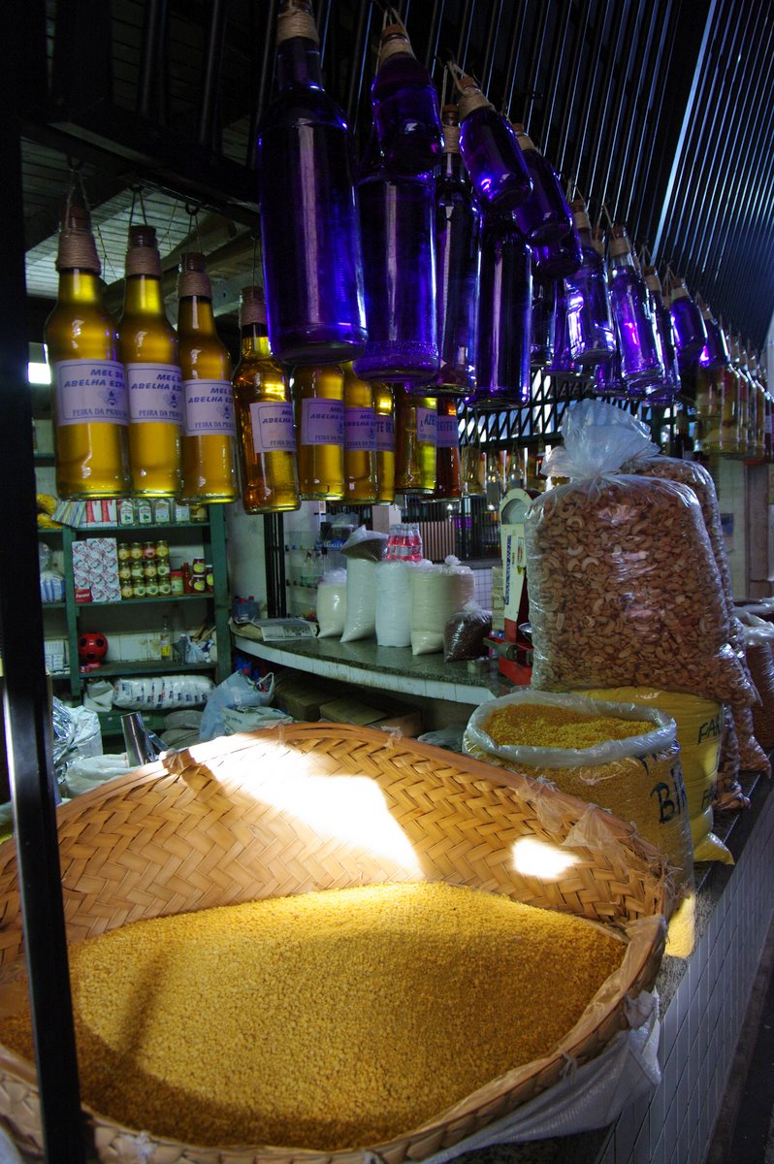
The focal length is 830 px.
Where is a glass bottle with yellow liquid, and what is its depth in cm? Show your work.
Pixel: (86, 373)
Edge pixels: (72, 204), (95, 495)
Apparent size = √((95 − 72)² + (495 − 204)²) = 292 px
Real size ≈ 28.5 cm
Distance from the camera = focal length × real size ÷ apparent size = 830 × 28.5 ÷ 292 = 81.0 cm
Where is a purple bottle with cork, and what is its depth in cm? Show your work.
Pixel: (632, 316)
Edge pixels: (616, 223), (644, 386)
Apparent size = √((644 − 616)² + (386 − 223)²) = 165 px
Real size ≈ 30.8 cm
Distance from the camera = focal length × real size ÷ apparent size = 830 × 30.8 ÷ 165 = 154.9 cm
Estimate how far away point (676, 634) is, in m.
1.293
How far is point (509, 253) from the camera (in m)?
1.137
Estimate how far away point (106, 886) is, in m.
0.942
